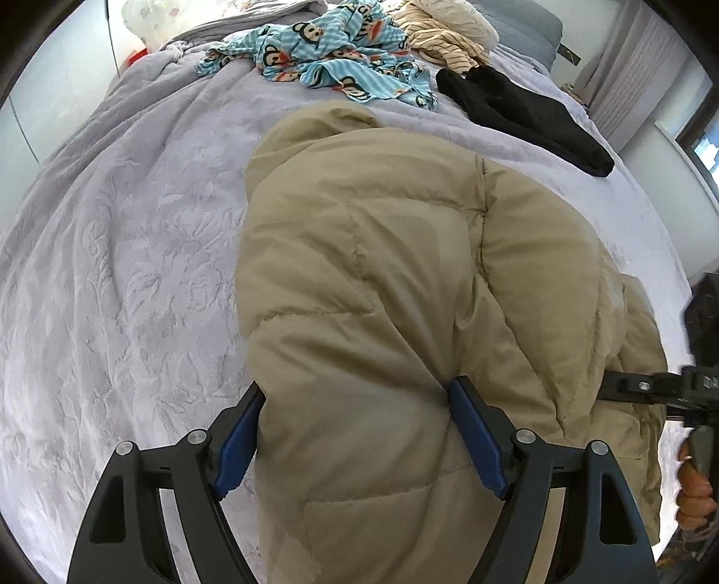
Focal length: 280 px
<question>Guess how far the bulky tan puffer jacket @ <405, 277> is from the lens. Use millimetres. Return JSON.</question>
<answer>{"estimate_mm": 112}</answer>
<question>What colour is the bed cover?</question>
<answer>The bed cover is a pale lavender-grey.</answer>
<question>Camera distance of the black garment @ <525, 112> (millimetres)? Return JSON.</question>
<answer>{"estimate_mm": 383}</answer>
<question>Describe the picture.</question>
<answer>A gripper holds a puffy quilted item over a bed with a pale cover, with other cloth items lying further back and another gripper at the right.</answer>
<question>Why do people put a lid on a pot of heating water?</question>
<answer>A lid keeps heat in, so the water boils sooner.</answer>
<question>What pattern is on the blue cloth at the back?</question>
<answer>It has a print of small cartoon characters.</answer>
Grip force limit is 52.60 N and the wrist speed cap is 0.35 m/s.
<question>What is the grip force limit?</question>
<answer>The grip force limit is 52.60 N.</answer>
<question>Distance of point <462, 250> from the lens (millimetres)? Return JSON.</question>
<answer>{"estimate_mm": 133}</answer>
